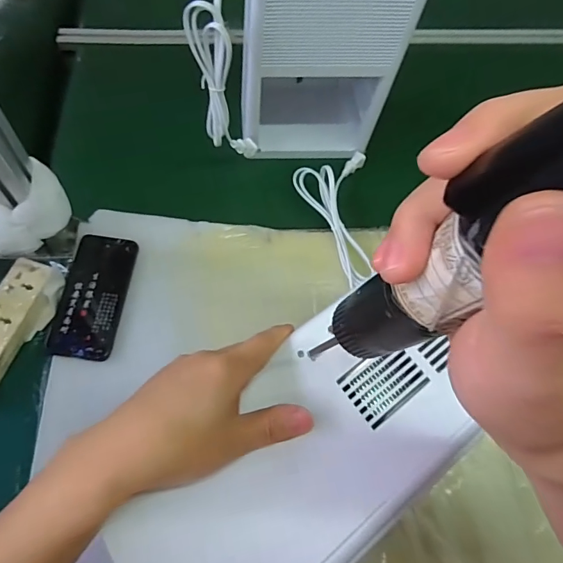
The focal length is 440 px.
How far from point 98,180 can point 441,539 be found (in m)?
0.69

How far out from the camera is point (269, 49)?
0.50m

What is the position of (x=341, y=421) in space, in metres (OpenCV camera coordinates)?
(0.040, 0.096, 0.329)

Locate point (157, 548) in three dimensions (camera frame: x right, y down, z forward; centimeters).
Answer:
(-7.8, 16.2, 28.2)

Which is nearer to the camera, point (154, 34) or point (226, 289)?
point (226, 289)

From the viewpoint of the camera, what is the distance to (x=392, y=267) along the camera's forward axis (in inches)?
6.03

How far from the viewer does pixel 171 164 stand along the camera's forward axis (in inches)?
30.87

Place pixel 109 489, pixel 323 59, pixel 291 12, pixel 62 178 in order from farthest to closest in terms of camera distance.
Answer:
pixel 62 178, pixel 323 59, pixel 291 12, pixel 109 489

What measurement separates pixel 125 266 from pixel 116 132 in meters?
0.32

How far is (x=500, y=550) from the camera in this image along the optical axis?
1.583 feet

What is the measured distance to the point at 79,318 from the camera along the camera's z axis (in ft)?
1.66

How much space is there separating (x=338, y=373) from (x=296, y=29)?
389mm

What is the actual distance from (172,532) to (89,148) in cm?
63.4

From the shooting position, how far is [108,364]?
506 millimetres

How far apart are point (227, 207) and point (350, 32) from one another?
0.41 meters

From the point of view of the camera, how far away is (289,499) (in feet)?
1.04

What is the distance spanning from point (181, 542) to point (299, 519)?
7.8cm

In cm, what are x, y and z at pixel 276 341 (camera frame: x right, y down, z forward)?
(-0.6, 4.2, 33.0)

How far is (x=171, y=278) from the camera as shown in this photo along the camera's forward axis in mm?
564

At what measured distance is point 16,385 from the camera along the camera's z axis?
0.51m

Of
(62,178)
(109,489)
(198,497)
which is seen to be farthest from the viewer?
(62,178)

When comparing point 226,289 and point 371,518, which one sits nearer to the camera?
point 371,518

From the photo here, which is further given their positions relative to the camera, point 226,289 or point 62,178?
point 62,178
